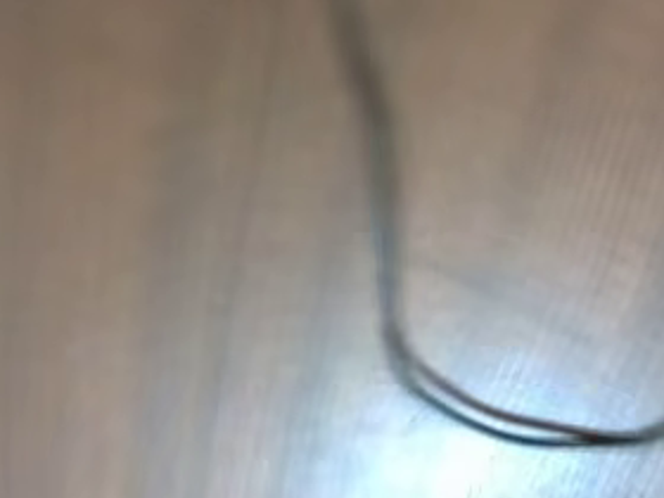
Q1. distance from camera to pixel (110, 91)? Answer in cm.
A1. 33.4 cm

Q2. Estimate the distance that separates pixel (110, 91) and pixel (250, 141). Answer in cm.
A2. 7.3 cm

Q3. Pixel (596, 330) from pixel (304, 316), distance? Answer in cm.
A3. 11.8 cm

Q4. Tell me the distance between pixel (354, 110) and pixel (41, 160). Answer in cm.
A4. 17.0 cm

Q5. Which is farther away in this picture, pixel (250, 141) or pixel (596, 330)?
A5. pixel (250, 141)

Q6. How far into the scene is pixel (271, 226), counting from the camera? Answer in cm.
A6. 31.6 cm

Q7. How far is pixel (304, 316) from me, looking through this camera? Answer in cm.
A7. 32.2 cm

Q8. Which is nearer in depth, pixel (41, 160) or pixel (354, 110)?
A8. pixel (354, 110)

